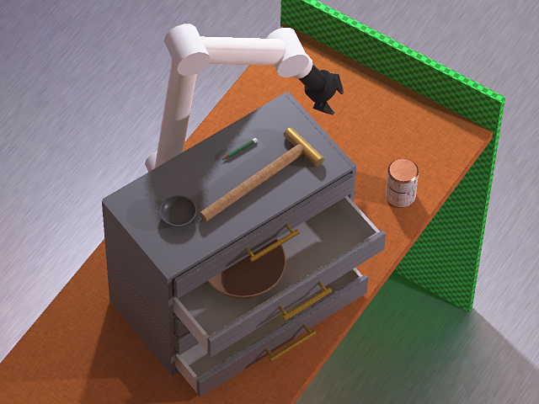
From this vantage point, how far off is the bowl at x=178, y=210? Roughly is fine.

5.3 m

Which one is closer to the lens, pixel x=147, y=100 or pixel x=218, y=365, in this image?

Pixel x=218, y=365

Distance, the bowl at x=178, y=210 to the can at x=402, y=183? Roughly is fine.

0.7 m

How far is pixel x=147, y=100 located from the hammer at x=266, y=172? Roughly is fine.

1.8 m

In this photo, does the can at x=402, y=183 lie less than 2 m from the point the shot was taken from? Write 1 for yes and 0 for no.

0

